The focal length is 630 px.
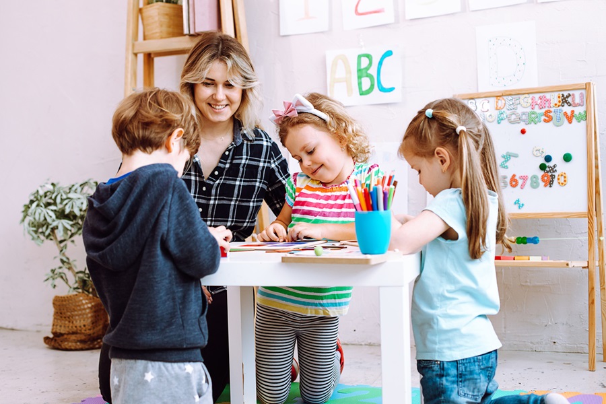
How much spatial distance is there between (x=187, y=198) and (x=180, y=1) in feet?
5.72

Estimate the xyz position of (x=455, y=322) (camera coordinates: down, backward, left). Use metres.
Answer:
(0.24, -1.25, -0.30)

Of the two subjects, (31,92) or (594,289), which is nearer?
(594,289)

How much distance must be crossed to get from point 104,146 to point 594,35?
217 cm

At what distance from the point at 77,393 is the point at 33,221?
910mm

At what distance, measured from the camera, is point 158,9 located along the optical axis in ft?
8.49

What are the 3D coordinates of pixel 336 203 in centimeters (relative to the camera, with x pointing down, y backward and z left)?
(0, -168, -9)

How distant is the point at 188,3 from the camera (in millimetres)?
2465

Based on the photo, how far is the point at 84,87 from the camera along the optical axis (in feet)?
9.98

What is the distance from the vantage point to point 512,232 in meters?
2.47

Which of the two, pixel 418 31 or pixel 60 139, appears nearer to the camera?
pixel 418 31

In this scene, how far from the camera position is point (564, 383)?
79.4 inches

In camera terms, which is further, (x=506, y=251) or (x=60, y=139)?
(x=60, y=139)

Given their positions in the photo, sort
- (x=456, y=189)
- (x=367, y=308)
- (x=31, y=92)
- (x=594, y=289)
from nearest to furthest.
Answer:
(x=456, y=189) < (x=594, y=289) < (x=367, y=308) < (x=31, y=92)

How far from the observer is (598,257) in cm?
227

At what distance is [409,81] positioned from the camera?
8.41 ft

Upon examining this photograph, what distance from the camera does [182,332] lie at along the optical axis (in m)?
1.12

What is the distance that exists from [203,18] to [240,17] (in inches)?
6.9

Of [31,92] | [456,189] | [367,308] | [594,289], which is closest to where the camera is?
[456,189]

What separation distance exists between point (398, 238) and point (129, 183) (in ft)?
1.67

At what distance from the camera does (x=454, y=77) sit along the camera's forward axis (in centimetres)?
250

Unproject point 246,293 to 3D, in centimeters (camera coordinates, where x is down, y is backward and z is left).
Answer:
(24, -169, 15)

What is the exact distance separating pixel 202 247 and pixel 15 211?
2441 mm
